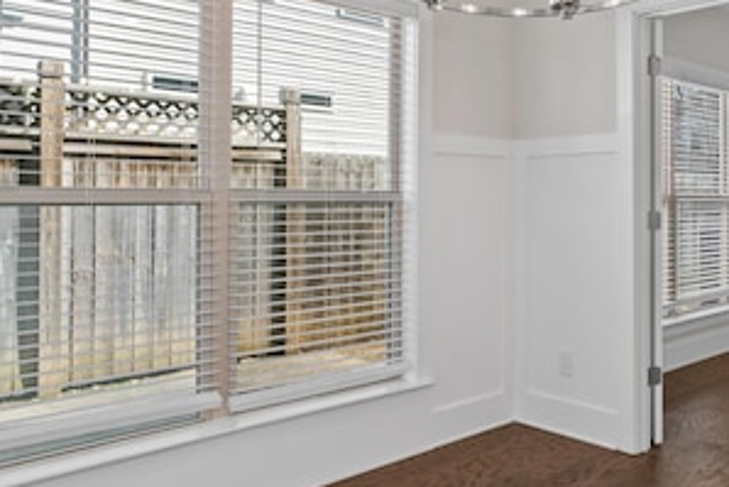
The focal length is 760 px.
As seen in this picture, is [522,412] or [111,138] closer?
[111,138]

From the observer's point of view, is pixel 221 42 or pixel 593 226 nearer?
pixel 221 42

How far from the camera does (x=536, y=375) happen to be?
4001mm

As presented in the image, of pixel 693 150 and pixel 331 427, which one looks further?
pixel 693 150

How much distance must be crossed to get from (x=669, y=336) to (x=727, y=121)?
75.5 inches

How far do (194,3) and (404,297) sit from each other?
1.60 m

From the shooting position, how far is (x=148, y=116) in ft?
9.56

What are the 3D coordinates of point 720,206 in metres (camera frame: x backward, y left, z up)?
(-5.66, -2.85, 0.28)

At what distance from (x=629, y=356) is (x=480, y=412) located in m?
0.86

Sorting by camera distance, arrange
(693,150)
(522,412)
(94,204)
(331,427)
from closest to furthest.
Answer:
(94,204) → (331,427) → (522,412) → (693,150)

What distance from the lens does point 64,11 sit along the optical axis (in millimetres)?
2731

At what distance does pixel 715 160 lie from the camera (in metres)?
5.62

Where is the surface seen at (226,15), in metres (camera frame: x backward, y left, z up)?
(-3.05, 0.52, 0.89)

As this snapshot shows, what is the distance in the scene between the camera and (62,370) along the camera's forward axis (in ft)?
9.24

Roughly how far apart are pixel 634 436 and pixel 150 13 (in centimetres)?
280

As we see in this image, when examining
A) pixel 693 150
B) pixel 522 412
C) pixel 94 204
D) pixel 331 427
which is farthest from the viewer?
pixel 693 150

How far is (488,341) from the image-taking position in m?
3.99

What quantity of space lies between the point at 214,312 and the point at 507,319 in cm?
165

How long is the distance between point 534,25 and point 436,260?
137cm

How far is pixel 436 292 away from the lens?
12.3ft

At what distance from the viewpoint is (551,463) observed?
3476 mm

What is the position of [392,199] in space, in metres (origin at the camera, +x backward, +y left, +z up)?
(-3.62, -0.15, 0.21)

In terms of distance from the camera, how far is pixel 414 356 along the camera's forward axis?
12.1 feet
